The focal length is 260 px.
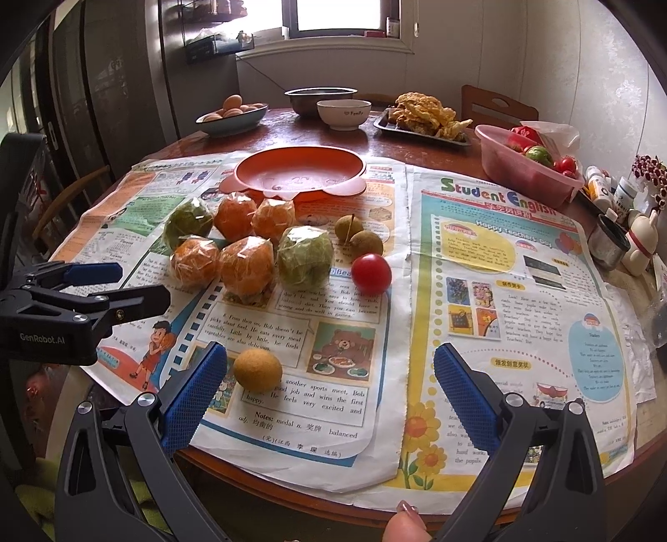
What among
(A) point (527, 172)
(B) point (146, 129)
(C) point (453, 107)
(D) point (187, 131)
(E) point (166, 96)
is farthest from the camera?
(C) point (453, 107)

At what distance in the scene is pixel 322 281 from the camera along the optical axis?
6.69 inches

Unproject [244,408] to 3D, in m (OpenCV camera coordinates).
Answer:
(-0.049, 0.077, 0.127)

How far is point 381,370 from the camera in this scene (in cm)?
14.4

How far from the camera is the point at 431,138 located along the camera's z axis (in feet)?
1.339

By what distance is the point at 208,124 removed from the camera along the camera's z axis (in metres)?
0.453

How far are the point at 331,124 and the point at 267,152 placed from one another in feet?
0.731

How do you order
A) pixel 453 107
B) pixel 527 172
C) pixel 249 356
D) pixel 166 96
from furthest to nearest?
pixel 453 107
pixel 166 96
pixel 527 172
pixel 249 356

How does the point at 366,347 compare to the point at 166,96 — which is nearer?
the point at 366,347

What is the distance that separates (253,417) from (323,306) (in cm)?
8.9

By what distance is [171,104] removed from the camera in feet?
2.144

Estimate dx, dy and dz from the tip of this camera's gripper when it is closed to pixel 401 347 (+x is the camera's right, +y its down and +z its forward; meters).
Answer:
(0.044, 0.009, 0.024)

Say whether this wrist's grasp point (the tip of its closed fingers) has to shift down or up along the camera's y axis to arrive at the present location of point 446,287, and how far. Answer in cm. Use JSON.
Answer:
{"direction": "up", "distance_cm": 2.7}

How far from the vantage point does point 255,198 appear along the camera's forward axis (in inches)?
9.86

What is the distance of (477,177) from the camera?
0.332 m

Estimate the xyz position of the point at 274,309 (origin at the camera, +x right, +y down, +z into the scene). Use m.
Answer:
(-0.039, 0.024, 0.175)

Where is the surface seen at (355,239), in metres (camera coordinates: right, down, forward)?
(0.019, -0.028, 0.193)

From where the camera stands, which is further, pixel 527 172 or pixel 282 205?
pixel 527 172

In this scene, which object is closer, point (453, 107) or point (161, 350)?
point (161, 350)

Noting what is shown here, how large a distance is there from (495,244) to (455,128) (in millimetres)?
337

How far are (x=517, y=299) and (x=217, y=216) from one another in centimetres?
27.2

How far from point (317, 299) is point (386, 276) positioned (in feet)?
0.168

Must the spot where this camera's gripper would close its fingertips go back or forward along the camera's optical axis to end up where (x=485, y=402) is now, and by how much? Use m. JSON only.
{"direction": "back", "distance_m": 0.064}

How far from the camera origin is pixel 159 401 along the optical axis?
2.43 inches

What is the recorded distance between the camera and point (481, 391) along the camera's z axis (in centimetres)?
7.0

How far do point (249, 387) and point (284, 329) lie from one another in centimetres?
4.9

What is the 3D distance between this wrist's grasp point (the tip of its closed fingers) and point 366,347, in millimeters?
34
